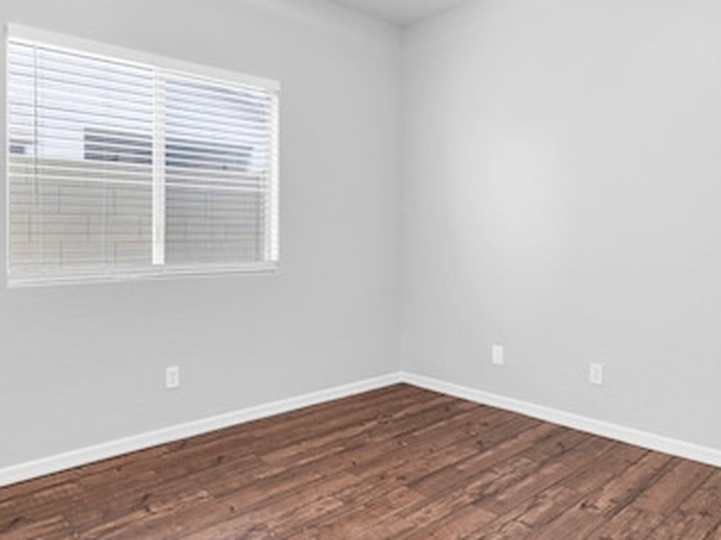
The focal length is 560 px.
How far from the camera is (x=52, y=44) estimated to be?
283cm

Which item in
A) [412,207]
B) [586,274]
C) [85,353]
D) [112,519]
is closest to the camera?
[112,519]

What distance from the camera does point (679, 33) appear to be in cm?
312

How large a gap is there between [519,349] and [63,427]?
2856mm

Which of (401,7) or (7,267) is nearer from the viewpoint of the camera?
(7,267)

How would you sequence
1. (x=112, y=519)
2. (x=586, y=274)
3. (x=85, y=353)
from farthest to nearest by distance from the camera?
(x=586, y=274)
(x=85, y=353)
(x=112, y=519)

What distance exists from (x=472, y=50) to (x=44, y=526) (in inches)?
153

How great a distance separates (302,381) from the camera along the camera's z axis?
13.4 feet

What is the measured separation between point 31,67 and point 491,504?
311 centimetres

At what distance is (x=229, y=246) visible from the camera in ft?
12.0

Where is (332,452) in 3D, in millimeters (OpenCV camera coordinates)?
(-165, 1028, 3265)

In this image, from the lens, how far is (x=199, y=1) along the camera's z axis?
3367 millimetres

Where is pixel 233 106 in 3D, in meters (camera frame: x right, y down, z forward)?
(-0.84, -1.08, 3.62)

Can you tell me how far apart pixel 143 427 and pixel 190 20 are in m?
2.43

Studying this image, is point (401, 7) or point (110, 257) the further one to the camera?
point (401, 7)

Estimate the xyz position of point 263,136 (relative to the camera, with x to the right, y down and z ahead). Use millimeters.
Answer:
(-667, -922, 3792)

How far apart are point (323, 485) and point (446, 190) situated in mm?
2426

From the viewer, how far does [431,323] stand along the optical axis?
4561mm

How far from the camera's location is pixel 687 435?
3.22m

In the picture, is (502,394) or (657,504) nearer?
(657,504)

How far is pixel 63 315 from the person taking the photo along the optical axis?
116 inches

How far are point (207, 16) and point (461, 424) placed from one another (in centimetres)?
307

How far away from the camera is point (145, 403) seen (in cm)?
328
